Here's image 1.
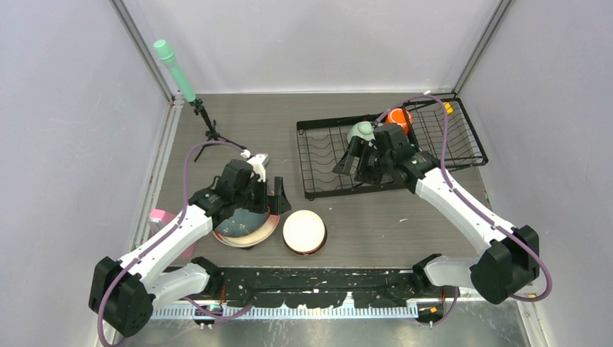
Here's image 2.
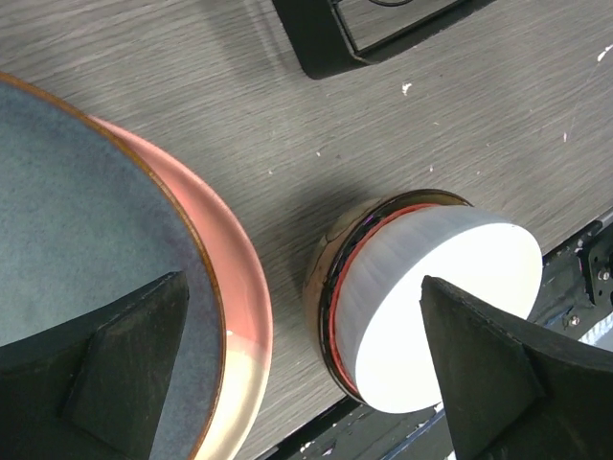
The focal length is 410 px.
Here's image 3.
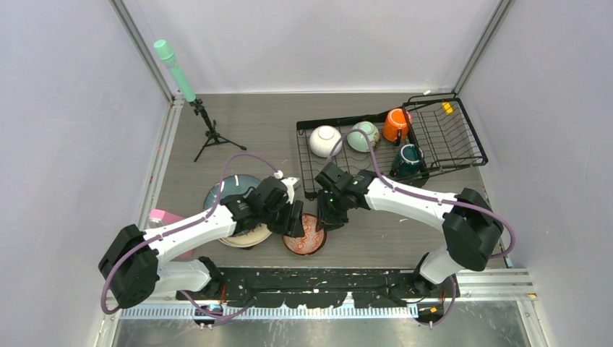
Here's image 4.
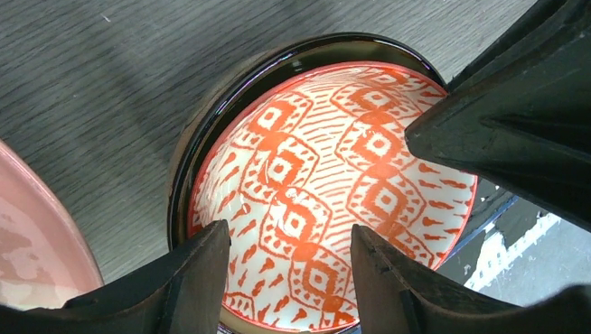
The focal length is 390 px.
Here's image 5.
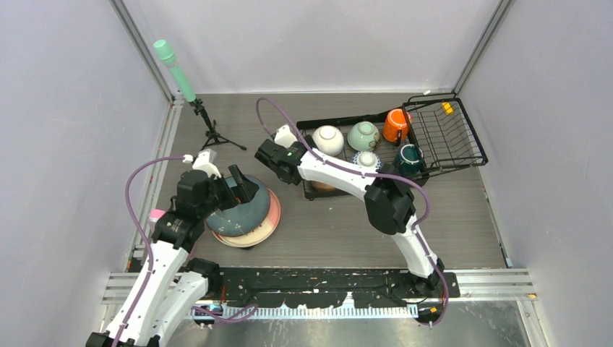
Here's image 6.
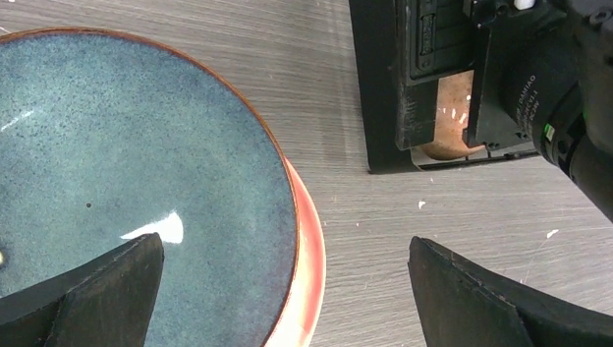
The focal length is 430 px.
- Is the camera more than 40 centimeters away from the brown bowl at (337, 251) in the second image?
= no
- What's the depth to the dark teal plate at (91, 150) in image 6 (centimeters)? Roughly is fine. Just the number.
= 22
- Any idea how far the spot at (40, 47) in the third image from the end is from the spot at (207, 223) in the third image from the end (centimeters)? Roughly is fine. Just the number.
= 9
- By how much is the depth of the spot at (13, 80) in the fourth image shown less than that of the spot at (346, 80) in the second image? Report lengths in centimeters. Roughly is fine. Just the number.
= 12
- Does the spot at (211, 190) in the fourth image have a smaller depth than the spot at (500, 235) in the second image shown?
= yes
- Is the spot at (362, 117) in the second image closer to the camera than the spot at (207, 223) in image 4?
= no
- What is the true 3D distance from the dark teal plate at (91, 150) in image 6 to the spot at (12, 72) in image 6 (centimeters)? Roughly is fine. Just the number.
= 5
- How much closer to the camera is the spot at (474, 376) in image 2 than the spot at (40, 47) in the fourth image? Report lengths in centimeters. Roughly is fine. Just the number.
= 5
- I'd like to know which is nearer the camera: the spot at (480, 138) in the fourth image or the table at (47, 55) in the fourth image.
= spot at (480, 138) in the fourth image
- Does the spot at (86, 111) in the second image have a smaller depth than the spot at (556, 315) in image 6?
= no
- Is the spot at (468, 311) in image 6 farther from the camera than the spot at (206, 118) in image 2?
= no
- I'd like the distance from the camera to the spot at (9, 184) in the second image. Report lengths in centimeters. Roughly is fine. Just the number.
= 14
